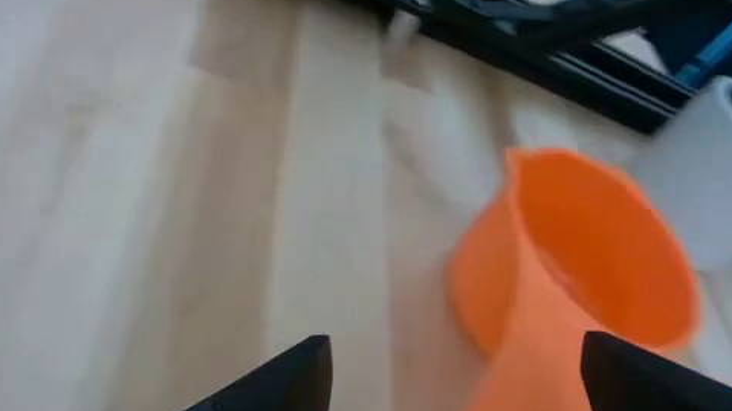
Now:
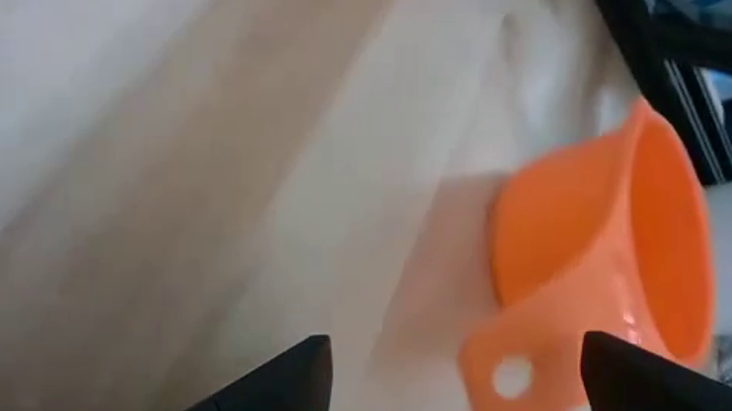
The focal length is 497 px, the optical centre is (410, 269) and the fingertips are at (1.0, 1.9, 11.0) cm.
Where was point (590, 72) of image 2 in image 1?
[490, 107]
